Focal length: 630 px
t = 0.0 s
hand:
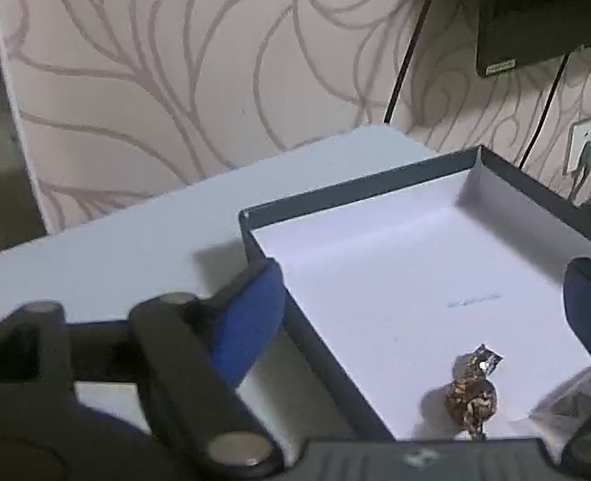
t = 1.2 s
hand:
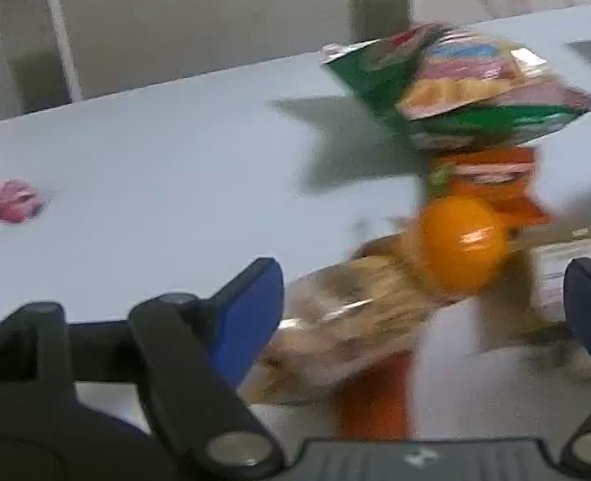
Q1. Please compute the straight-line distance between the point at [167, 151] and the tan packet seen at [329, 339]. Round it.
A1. 23 centimetres

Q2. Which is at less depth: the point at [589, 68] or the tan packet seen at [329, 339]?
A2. the tan packet seen at [329, 339]

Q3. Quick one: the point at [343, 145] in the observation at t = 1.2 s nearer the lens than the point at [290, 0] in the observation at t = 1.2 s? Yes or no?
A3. yes

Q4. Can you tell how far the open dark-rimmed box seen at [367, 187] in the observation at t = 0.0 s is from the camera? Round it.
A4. 37 centimetres

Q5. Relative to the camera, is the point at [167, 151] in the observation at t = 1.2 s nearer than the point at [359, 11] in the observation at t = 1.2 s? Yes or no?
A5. yes

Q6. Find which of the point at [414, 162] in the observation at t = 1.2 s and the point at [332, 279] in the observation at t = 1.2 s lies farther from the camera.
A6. the point at [414, 162] in the observation at t = 1.2 s

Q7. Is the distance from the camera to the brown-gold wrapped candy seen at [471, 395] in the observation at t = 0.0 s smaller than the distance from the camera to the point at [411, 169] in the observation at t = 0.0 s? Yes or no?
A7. yes

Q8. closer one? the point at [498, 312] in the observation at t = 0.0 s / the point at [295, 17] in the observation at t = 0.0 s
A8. the point at [498, 312] in the observation at t = 0.0 s

